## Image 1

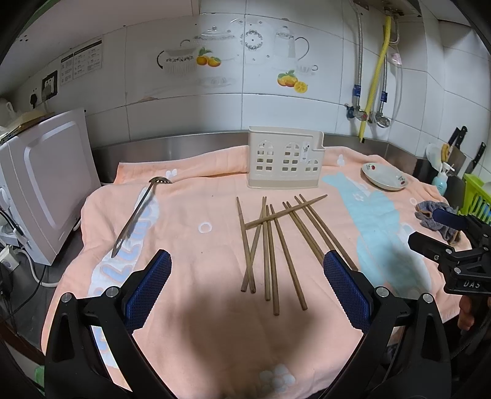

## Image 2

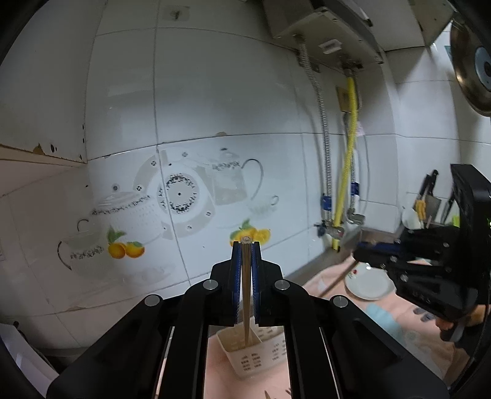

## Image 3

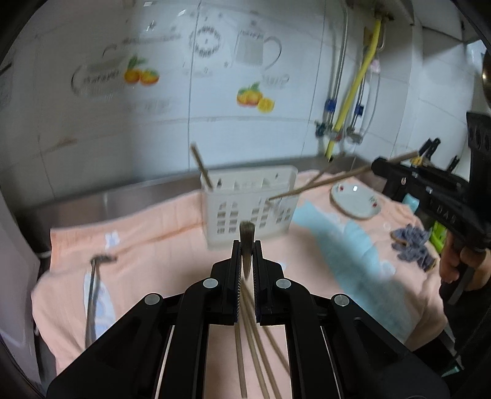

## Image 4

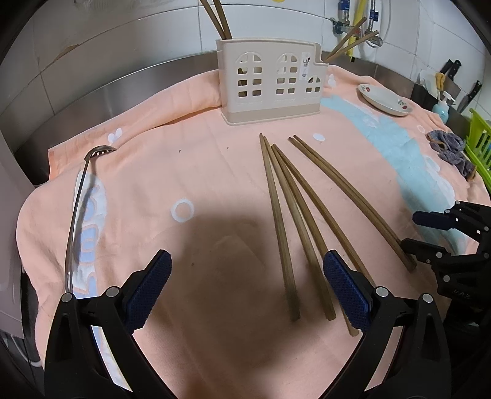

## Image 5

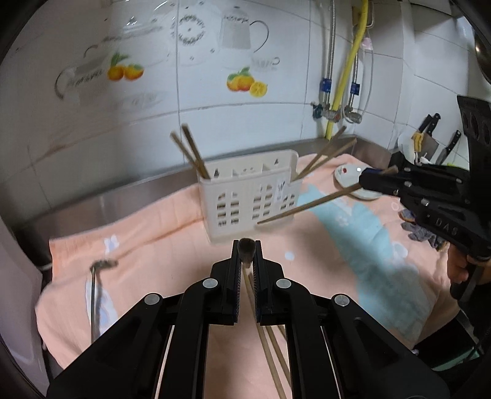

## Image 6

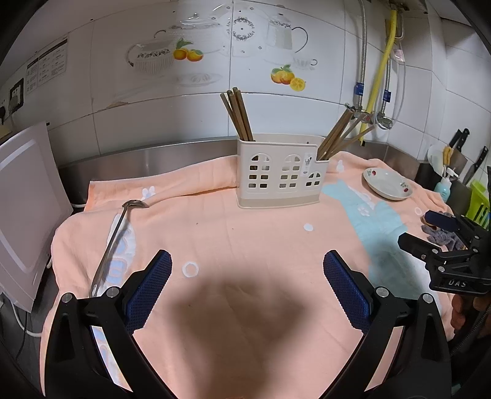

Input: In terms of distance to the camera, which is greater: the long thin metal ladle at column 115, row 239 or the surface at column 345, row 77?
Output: That would be the surface at column 345, row 77.
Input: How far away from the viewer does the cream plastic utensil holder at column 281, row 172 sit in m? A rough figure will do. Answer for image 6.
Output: It's about 0.36 m away.
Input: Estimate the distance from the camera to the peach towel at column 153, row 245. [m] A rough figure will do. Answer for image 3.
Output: 0.34 m or so.
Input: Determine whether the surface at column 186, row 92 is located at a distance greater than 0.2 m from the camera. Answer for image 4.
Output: Yes.
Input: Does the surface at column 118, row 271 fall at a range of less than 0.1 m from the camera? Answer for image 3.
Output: No.
